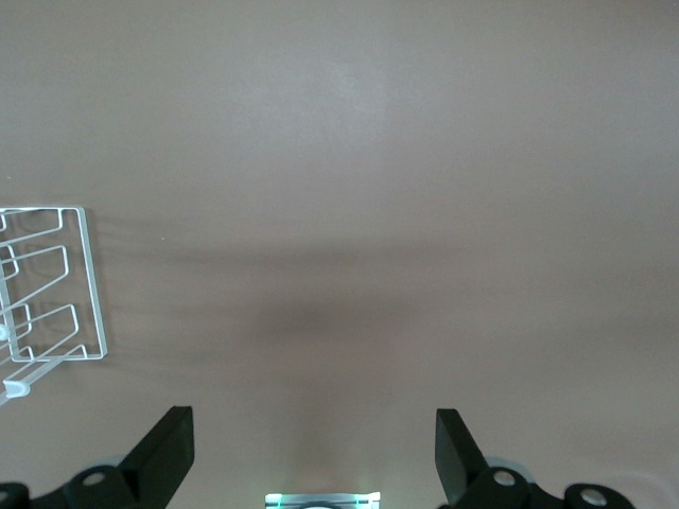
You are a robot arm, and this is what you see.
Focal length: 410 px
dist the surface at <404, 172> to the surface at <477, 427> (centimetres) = 43.5
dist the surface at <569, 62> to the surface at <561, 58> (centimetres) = 1.1
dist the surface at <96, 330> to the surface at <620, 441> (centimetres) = 86.8
